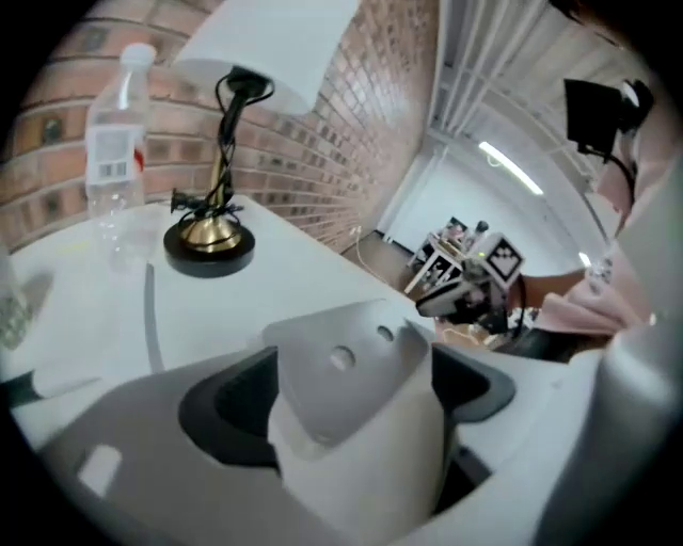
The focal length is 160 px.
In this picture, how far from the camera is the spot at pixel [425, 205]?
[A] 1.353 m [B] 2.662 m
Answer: B
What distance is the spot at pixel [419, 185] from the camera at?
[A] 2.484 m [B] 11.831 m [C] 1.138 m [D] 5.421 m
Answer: A
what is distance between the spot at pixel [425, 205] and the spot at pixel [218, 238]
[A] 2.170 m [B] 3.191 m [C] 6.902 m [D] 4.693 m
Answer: B
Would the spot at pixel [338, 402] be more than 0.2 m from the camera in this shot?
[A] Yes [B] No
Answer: B
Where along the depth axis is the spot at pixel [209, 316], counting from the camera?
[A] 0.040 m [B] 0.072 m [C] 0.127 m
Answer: C
